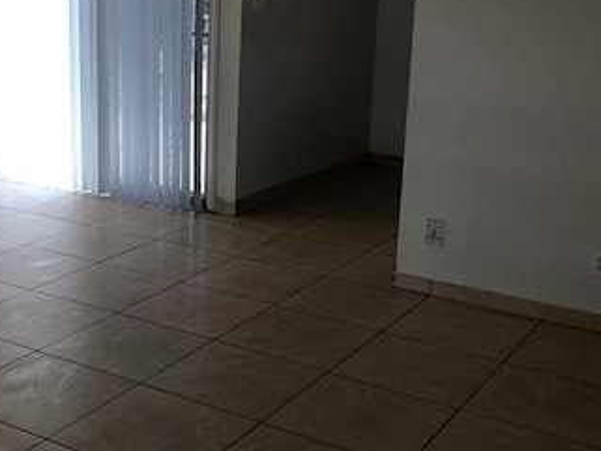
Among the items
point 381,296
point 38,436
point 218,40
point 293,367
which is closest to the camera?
point 38,436

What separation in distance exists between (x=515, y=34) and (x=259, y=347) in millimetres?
1661

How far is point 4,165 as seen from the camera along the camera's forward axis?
6.29 metres

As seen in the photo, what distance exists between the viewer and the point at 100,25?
560cm

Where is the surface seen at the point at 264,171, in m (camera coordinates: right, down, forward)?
(-0.22, -0.33, 5.81)

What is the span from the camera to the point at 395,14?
22.9 ft

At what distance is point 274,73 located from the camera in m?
5.73

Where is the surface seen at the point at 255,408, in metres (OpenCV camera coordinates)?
(-0.15, 0.62, 3.25)

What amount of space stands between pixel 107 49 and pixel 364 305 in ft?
7.94

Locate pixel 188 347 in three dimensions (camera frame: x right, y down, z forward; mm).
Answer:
(-437, 473, 3709)

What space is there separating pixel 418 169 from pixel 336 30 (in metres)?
2.33

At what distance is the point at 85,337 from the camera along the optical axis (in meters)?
3.74

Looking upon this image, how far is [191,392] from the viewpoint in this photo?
10.9 ft

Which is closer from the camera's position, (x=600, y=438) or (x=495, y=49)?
(x=600, y=438)

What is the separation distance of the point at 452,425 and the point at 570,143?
141cm

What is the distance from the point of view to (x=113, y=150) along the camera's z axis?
5801 mm

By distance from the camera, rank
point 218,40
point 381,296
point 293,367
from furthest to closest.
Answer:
point 218,40
point 381,296
point 293,367

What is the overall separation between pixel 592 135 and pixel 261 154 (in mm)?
2243

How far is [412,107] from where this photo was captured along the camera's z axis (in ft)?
14.2

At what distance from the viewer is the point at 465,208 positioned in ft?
14.1

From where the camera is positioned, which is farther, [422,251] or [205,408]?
[422,251]

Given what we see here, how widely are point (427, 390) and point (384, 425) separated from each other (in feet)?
1.10

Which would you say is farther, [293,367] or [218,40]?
[218,40]
